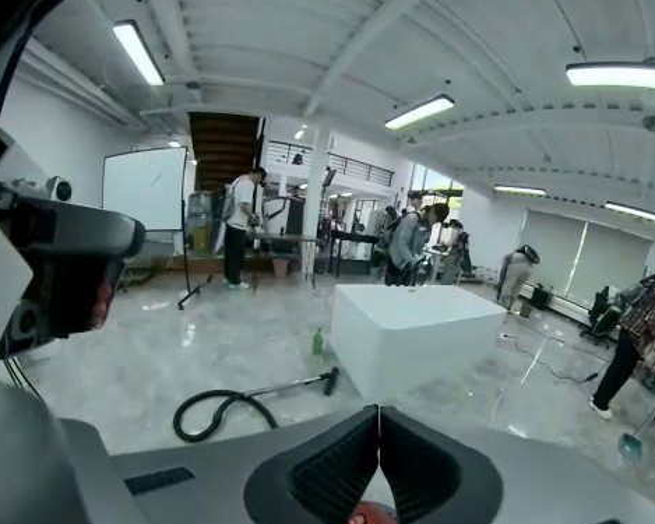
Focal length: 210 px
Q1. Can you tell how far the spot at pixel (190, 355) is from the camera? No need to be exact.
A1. Approx. 5 ft

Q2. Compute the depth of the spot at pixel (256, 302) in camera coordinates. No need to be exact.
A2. Approx. 8 ft

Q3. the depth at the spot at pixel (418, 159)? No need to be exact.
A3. Approx. 13 ft

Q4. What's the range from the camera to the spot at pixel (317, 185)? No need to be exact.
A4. Approx. 13 ft

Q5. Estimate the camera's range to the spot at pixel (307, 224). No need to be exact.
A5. Approx. 13 ft

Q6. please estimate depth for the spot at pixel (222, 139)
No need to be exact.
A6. Approx. 13 ft

